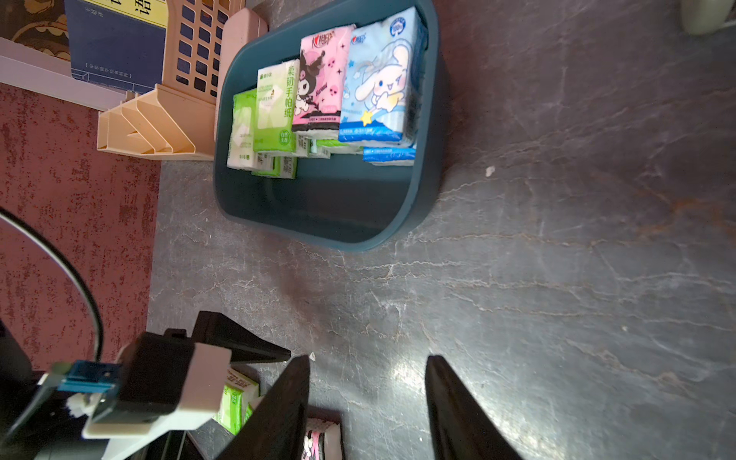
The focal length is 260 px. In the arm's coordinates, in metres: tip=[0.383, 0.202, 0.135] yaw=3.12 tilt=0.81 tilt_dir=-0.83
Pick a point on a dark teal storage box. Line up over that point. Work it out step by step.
Dark teal storage box: at (349, 202)
Going straight down, the gripper lands at: (461, 311)
Error right in the picture ≈ -0.101 m
Error up in the picture ≈ 0.085 m
Picture right, in the arm's axes = (cos(yaw), sin(yaw)) = (cos(3.12), sin(3.12)) = (-1.000, 0.022)
Picture up, in the arm's axes = (-sin(yaw), cos(yaw)) = (-0.022, -1.000)
Move = error right × picture right + error up × picture up = -0.101 × (-1.000, 0.022) + 0.085 × (-0.022, -1.000) = (0.099, -0.087) m
Goal = tip + move = (0.383, 0.202) + (0.099, -0.087) = (0.482, 0.115) m
Distance to move = √(0.099² + (-0.087)²) = 0.132 m
Lined up before the move (within 0.02 m)? 0.132 ≥ 0.02, so no
